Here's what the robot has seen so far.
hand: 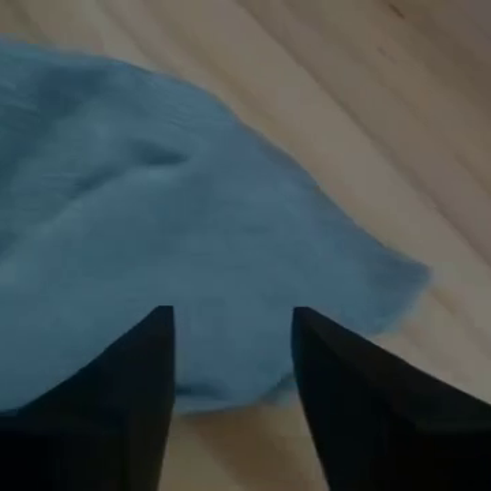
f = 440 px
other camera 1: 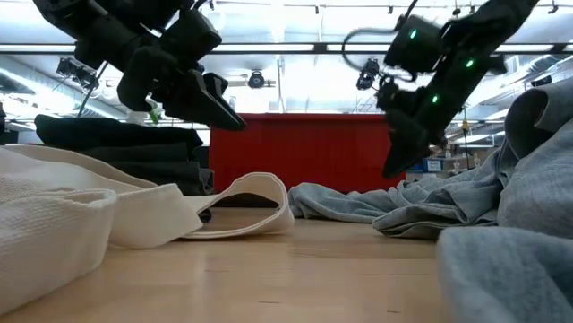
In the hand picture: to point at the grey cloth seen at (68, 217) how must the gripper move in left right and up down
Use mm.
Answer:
left 58 millimetres, up 7 millimetres
